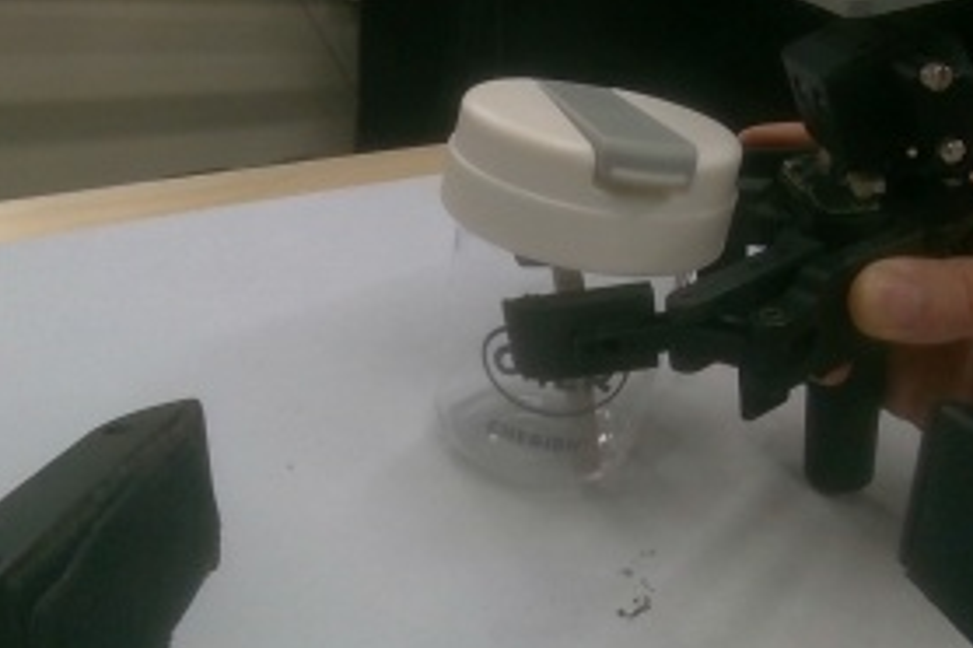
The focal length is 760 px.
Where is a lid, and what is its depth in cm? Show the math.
Location: (589, 169)
Endpoints: (451, 153), (733, 204)
Size in pixels = sqrt((733 - 451)^2 + (204 - 153)^2) = 287 px
True size: about 7.5 cm
Depth = focal length * true size / size in pixels = 760 * 7.5 / 287 = 19.9 cm
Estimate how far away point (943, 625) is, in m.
0.229
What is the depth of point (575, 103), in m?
0.207
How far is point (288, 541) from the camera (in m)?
0.220
